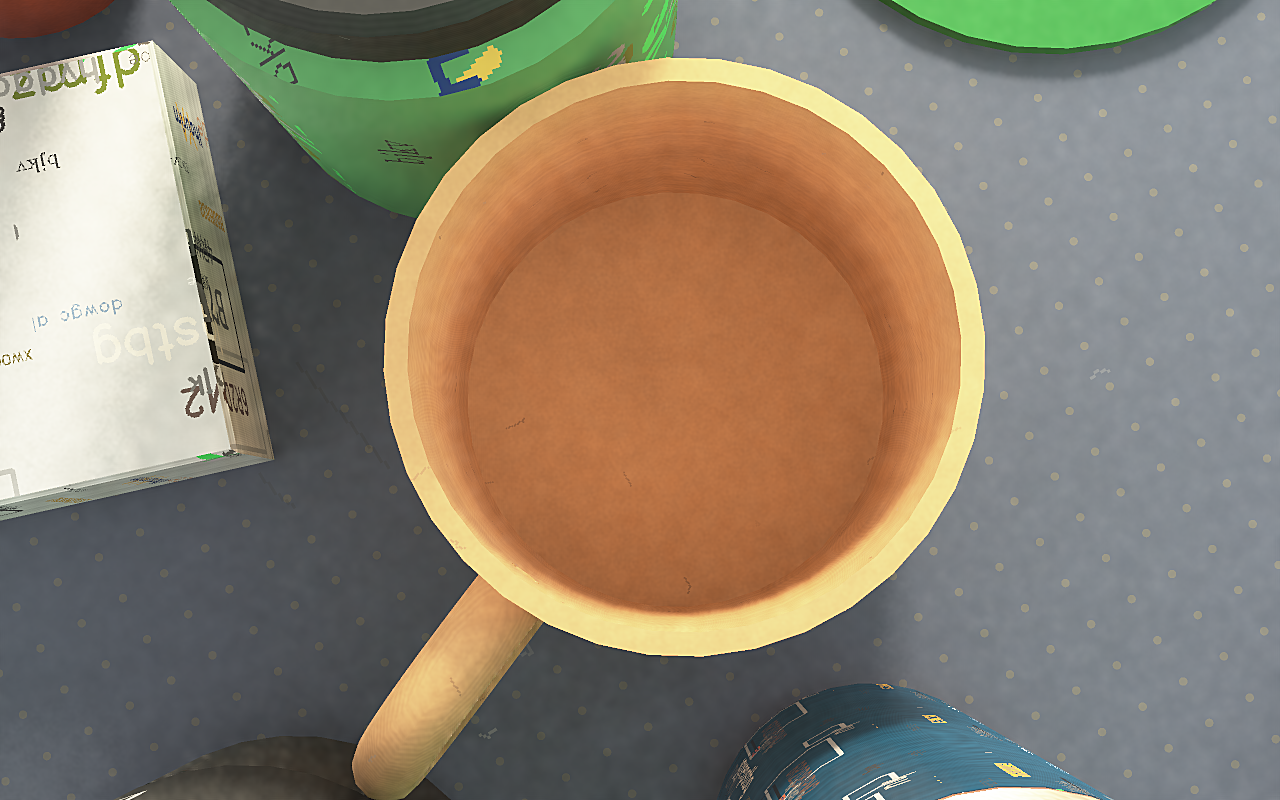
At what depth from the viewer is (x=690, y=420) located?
12.29 inches

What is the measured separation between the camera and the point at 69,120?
290 millimetres

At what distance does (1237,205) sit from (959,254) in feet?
0.345

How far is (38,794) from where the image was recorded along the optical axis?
0.312 metres

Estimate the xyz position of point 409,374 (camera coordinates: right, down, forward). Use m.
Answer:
(-0.029, -0.003, 0.236)

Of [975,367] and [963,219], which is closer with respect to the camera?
[975,367]

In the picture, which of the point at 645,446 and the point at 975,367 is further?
the point at 645,446

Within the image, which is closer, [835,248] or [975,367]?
[975,367]

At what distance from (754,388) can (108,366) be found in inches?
4.12

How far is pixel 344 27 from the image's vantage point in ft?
0.670

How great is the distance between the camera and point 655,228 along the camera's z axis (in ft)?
1.032

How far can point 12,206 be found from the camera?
289mm

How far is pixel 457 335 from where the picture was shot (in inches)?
11.29

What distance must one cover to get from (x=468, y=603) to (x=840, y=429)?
0.091 m

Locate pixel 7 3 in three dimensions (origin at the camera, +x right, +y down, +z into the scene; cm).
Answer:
(-10.0, -6.3, 29.4)

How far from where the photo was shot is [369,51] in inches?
8.31

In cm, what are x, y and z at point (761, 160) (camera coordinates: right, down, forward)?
(1.8, -3.6, 27.6)

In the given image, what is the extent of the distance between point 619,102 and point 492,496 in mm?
90

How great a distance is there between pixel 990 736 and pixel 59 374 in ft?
0.496

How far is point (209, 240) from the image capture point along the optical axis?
0.989 feet

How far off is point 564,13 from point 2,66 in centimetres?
14.3
